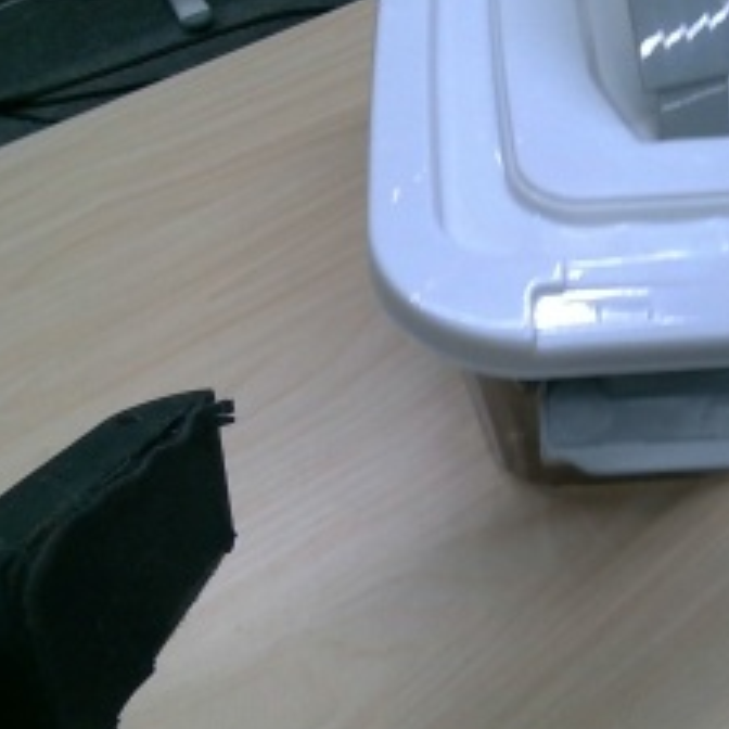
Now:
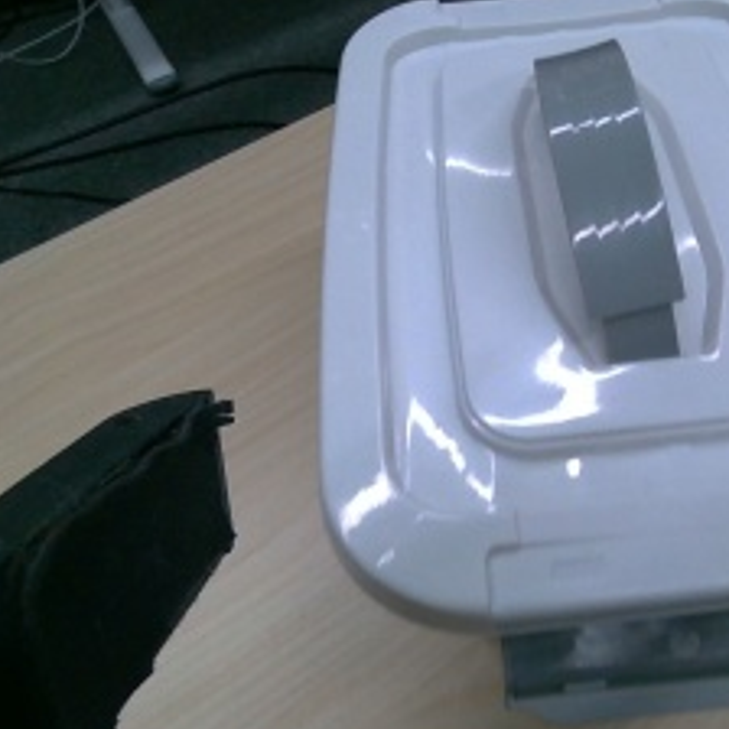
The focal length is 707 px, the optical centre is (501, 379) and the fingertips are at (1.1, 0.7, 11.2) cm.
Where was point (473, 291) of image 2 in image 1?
[524, 73]
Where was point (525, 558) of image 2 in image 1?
[570, 298]
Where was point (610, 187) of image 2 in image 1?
out of view
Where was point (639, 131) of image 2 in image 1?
out of view
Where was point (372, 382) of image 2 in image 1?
[422, 149]
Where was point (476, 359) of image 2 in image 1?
[525, 130]
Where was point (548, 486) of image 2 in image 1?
[594, 245]
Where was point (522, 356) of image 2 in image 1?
[572, 130]
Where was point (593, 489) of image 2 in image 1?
[640, 249]
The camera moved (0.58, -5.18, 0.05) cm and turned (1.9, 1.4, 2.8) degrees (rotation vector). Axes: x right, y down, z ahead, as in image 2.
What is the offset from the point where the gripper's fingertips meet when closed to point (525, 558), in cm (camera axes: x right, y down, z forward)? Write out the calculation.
In image 1: (570, 298)
Lens distortion: small
With the camera's turn undone = (570, 298) rotated by (-1.9, -1.4, -2.8) degrees = (549, 319)
Shift in y = 319 - 558 = -239 px
Pixels from centre = 319 - 379 = -60 px
Depth = (focal length * move down - pixels from centre * move ahead) / shift = (707 * (-5.18) - (-60) * 0.05) / (-239) = (-3662.26 - (-3)) / (-239) = -3659.26 / (-239) = 15.3 cm
Right of the camera = (x - centre x) * depth / focal length = (525 - 501) * 15.3 / 707 = 0.5 cm
Down from the camera = (y - centre y) * depth / focal length = (558 - 379) * 15.3 / 707 = 3.9 cm
Offset = (right, down, depth) - fingertips = (0.5, 3.9, 15.3) - (1.1, 0.7, 11.2) = (-0.6, 3.2, 4.1) cm
Is that point where the fingertips would close? no
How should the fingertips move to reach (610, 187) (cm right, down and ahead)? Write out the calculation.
In image 1: out of view, so can't triangulate
Depth ≈ 18.5 cm
Right of the camera = (x - centre x) * depth / focal length = (610 - 501) * 18.5 / 707 = 2.9 cm
Down from the camera = (y - centre y) * depth / focal length = (187 - 379) * 18.5 / 707 = -5.0 cm
Offset = (right, down, depth) - fingertips = (2.9, -5.0, 18.5) - (1.1, 0.7, 11.2) = (1.8, -5.7, 7.3) cm
Is that point where the fingertips would close? no
